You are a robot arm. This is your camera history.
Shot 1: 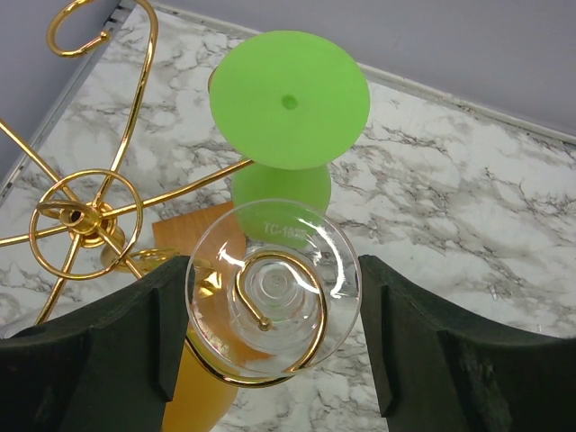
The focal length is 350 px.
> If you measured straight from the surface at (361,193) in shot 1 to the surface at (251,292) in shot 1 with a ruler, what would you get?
40.0 cm.
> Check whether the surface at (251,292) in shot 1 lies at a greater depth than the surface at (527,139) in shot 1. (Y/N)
N.
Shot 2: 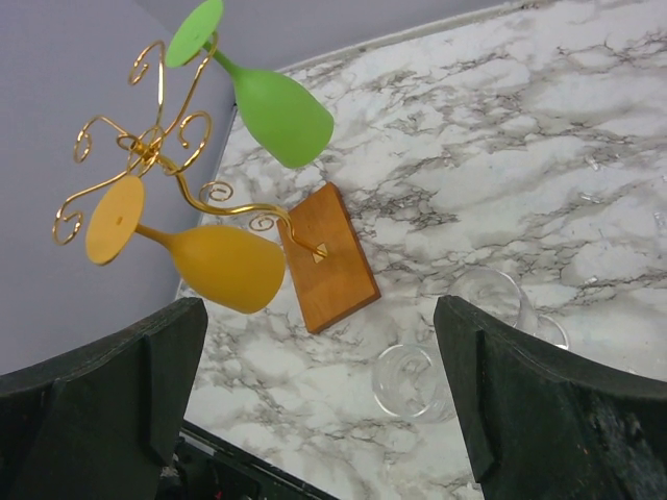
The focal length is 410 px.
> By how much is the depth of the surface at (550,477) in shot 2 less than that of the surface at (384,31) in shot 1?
43.7 cm.
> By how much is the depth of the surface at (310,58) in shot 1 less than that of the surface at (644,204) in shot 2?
25.5 cm.
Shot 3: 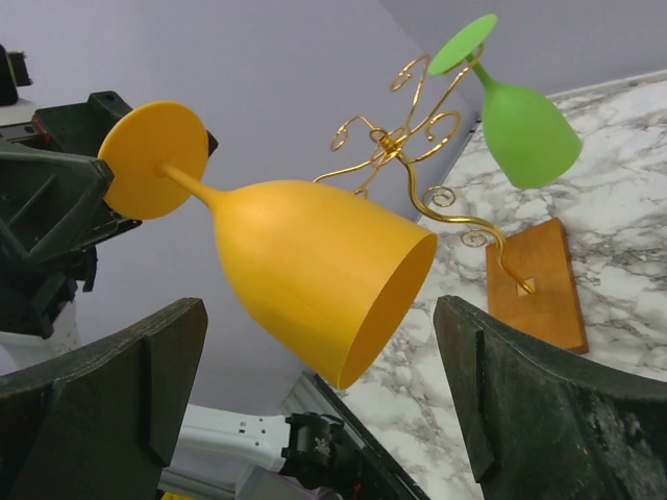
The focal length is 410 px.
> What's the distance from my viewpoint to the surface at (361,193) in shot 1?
51.5 cm.
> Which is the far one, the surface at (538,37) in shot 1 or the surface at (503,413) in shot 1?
The surface at (538,37) in shot 1.
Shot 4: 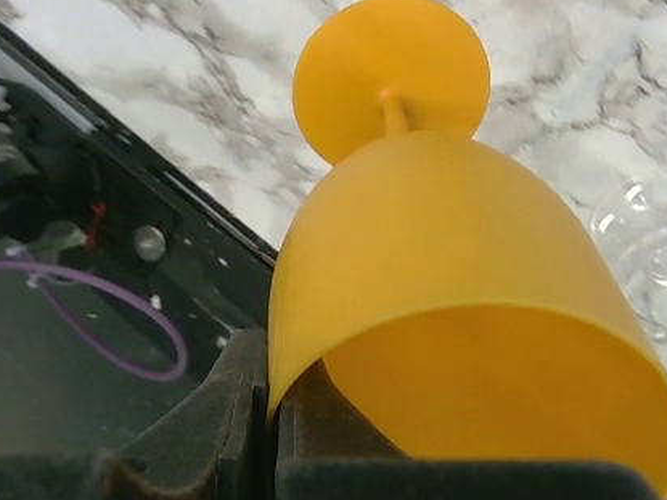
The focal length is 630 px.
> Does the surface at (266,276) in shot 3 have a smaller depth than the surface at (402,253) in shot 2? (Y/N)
Y.
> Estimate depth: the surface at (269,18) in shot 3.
77.0 cm.
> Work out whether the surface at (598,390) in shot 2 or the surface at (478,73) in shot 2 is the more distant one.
The surface at (478,73) in shot 2.
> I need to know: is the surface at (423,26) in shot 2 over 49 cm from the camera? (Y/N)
Y.
